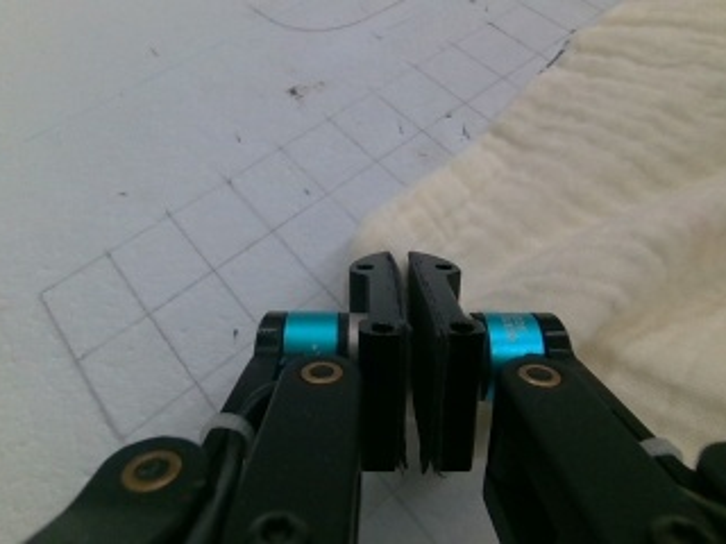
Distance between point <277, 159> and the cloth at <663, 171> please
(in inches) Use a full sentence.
Measured point to point, point <277, 159> and the cloth at <663, 171> are 4.5 in apart.
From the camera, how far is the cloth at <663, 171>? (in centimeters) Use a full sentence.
From the lens, the cloth at <663, 171> is about 14.6 cm away.
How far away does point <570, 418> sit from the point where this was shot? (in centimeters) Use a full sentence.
Seen from the camera, point <570, 418> lies at a depth of 6.2 cm.
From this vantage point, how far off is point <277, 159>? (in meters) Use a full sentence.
From where the picture was taken, point <277, 159> is about 0.152 m away.
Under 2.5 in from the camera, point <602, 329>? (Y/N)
N
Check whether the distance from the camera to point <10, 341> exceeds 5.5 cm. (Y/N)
Y
